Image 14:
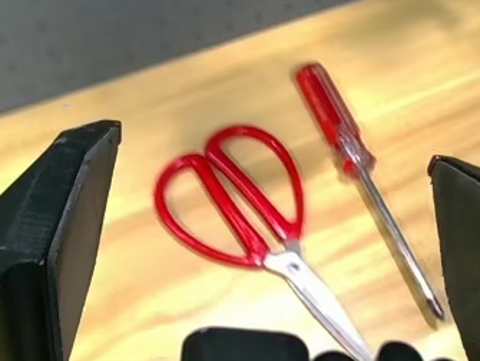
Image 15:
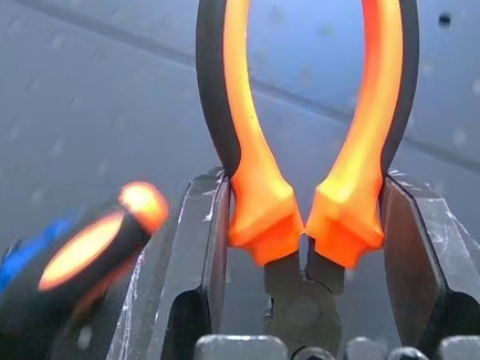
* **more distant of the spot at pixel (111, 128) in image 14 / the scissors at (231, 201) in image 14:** the scissors at (231, 201) in image 14
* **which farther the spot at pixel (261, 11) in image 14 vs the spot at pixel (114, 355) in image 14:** the spot at pixel (261, 11) in image 14
